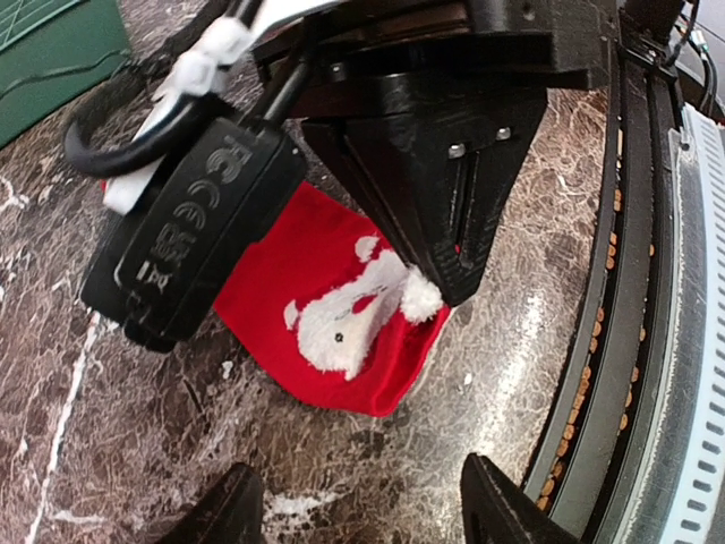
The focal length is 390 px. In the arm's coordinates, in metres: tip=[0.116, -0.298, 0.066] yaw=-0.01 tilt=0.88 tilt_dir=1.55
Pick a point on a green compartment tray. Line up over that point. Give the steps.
Green compartment tray: pixel (49, 39)
Going straight down, the gripper lands at: (359, 468)
Offset right in the picture ≈ -0.228 m
Offset up in the picture ≈ 0.253 m
Picture right, in the arm's axes = (cos(yaw), sin(yaw)) = (cos(-0.01), sin(-0.01)) = (1.000, -0.010)
Picture up, in the arm's axes = (-sin(yaw), cos(yaw)) = (0.010, 1.000)
Move = offset right × picture right + offset up × picture up = -0.228 × (1.000, -0.010) + 0.253 × (0.010, 1.000) = (-0.225, 0.255) m
Target = tip + move = (0.116, -0.298) + (-0.225, 0.255) = (-0.109, -0.043) m
Length of the move = √((-0.225)² + 0.255²) = 0.340 m
Already lined up (within 0.02 m)? 0.340 ≥ 0.02, so no
